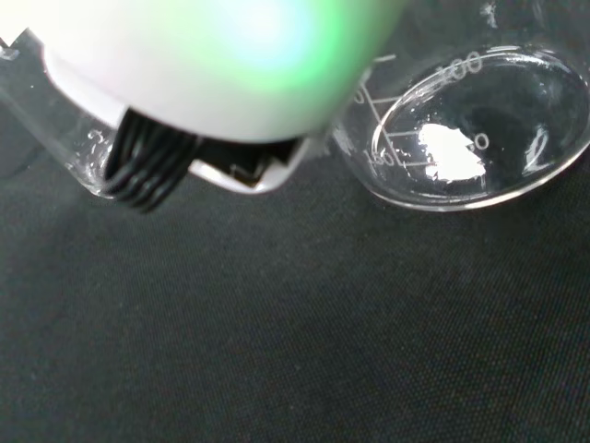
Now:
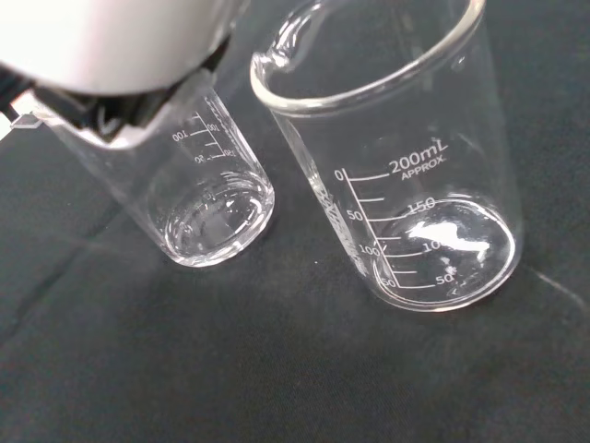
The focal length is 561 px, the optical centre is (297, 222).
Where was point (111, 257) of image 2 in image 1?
[24, 198]
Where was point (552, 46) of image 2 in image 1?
out of view
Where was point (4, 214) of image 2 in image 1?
out of view
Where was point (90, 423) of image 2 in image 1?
out of view
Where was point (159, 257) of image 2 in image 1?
[79, 191]
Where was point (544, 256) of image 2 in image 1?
out of view
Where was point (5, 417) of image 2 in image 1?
out of view
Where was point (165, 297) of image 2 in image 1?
[75, 239]
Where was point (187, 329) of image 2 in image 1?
[93, 277]
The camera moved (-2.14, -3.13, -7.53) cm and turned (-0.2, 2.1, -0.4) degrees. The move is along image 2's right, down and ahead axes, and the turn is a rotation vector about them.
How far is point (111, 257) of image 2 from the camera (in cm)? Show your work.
Same point in image 1: (24, 198)
Lens distortion: small
Corrected for the turn = (24, 198) rotated by (0.2, -2.1, 0.4) degrees = (-2, 194)
Parallax in x = -2 − 111 = -113 px
Pixels from centre = -2 − 297 = -299 px
Depth = (focal length × move right − pixels from centre × move ahead) / parallax = (561 × (-2.14) − (-299) × (-7.53)) / (-113) = (-1200.54 − 2251.47) / (-113) = -3452.01 / (-113) = 30.5 cm
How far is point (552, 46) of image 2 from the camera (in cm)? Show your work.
Same point in image 1: out of view, so can't triangulate
Estimated depth ≈ 27.5 cm
